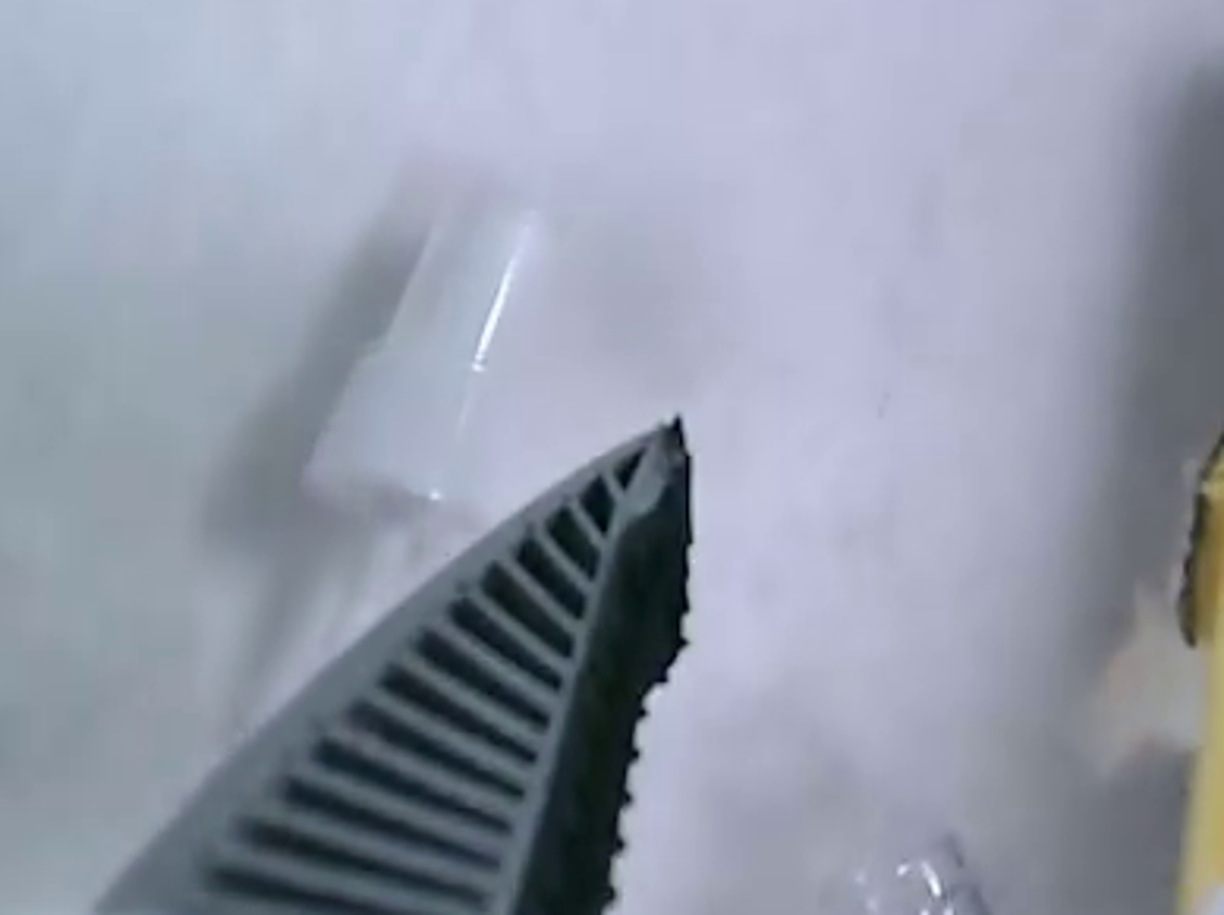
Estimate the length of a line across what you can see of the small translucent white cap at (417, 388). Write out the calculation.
Actual span ~ 4.4 cm
Opposite edges: (382, 511), (470, 206)
Apparent span = sqrt((470 - 382)**2 + (511 - 206)**2) = 317 px
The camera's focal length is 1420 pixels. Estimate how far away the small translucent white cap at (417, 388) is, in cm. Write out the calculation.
Distance from the camera = focal length * actual span / apparent span = 1420 * 4.4 / 317 = 19.7 cm
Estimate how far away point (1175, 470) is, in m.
0.211
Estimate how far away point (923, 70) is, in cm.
23.0
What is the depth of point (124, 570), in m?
0.172
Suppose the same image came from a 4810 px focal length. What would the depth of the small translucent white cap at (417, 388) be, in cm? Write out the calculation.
Distance from the camera = focal length * actual span / apparent span = 4810 * 4.4 / 317 = 66.8 cm
